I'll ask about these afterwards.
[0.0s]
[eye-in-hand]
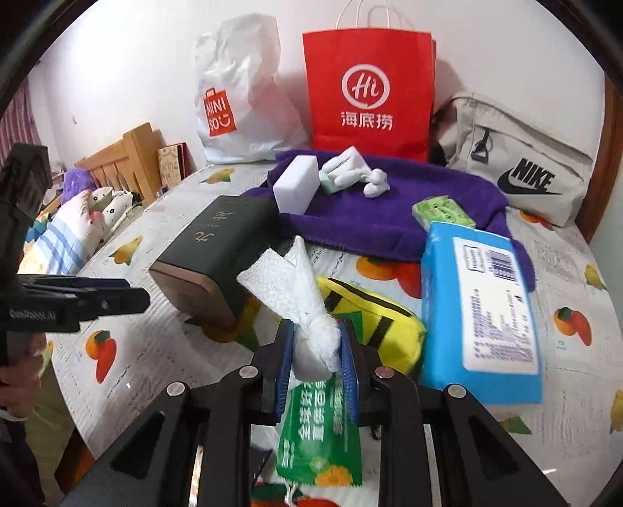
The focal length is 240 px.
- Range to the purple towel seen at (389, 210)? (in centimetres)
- 30.4 centimetres
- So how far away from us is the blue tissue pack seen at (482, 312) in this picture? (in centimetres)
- 12.6 centimetres
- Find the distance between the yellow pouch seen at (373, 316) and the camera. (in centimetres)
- 17.1 centimetres
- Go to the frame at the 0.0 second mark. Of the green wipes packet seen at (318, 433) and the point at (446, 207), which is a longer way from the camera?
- the point at (446, 207)
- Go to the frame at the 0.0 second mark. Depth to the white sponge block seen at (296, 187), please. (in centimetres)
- 26.7 centimetres
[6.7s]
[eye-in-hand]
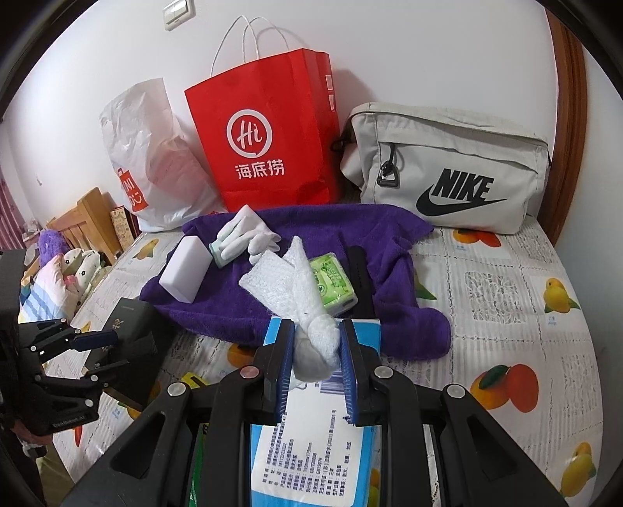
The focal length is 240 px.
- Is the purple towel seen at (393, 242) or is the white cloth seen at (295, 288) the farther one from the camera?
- the purple towel
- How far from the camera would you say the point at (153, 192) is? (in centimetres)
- 36.3 centimetres
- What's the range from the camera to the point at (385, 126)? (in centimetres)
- 28.4 centimetres
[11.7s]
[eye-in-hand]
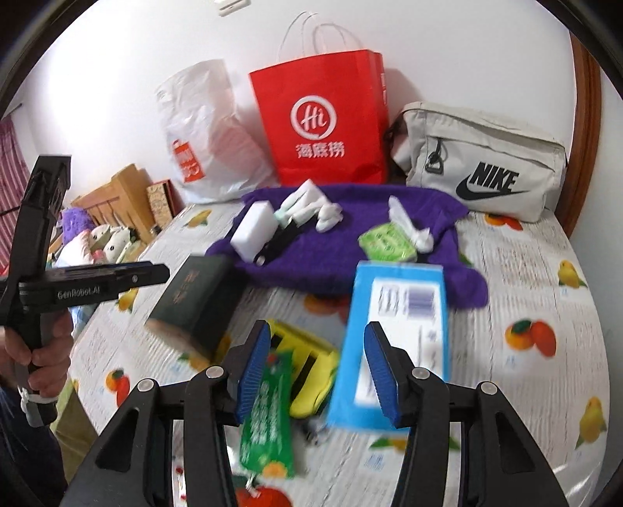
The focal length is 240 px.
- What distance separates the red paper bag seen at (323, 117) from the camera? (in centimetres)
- 36.1 centimetres
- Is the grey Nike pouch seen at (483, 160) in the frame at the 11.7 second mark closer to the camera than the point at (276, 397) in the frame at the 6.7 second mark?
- no
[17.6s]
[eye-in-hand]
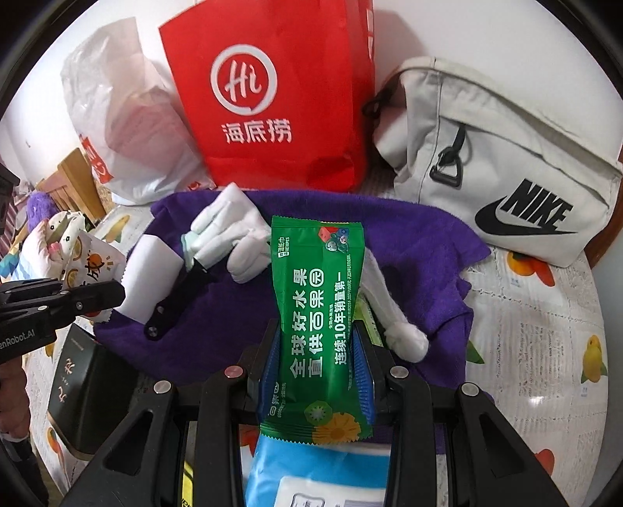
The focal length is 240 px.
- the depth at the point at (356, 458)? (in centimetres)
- 8.8 centimetres
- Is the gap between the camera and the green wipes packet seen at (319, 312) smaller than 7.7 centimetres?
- no
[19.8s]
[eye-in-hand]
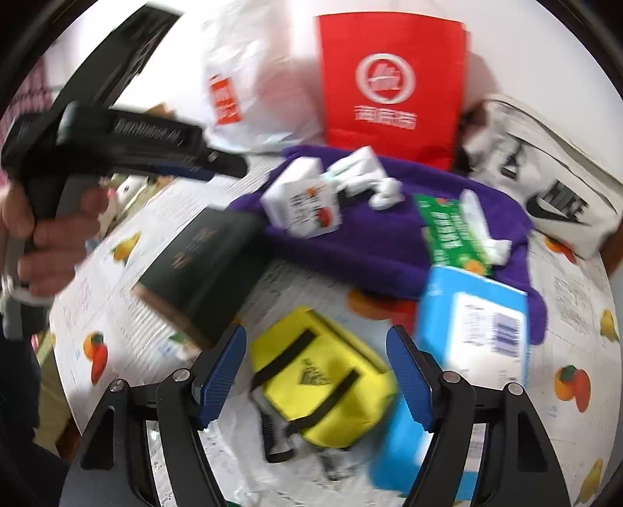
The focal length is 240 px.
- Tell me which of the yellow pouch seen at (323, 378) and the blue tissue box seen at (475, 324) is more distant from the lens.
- the yellow pouch
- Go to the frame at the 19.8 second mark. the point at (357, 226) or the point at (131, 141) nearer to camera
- the point at (131, 141)
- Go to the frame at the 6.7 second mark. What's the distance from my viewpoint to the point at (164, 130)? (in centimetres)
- 32.7 centimetres
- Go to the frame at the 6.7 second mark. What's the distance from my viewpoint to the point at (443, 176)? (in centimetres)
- 27.7 centimetres
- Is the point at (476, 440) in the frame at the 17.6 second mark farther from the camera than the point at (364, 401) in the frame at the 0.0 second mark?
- no
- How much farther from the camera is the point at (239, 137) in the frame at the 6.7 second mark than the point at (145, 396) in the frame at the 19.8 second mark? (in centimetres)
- 27.5 centimetres
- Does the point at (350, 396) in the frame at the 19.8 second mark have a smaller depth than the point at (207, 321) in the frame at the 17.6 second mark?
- yes
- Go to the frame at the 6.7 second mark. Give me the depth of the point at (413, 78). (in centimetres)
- 30.1 centimetres
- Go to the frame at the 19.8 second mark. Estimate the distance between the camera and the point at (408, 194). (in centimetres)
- 31.2 centimetres
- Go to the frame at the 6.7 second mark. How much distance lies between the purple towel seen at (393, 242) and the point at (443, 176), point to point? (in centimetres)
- 13.6 centimetres
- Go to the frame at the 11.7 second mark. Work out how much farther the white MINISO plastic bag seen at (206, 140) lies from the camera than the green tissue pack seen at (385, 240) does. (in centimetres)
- 8.6 centimetres
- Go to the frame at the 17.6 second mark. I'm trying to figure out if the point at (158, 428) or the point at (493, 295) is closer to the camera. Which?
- the point at (158, 428)
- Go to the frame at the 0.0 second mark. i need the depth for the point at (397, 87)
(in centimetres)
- 30.0 centimetres
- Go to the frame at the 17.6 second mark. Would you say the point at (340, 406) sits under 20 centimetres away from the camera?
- yes
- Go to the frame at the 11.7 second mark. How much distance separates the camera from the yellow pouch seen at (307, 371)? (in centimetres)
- 20.2 centimetres
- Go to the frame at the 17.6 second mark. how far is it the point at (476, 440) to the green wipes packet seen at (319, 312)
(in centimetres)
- 8.9 centimetres
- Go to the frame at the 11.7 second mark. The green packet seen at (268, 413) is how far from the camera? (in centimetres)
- 17.8 centimetres
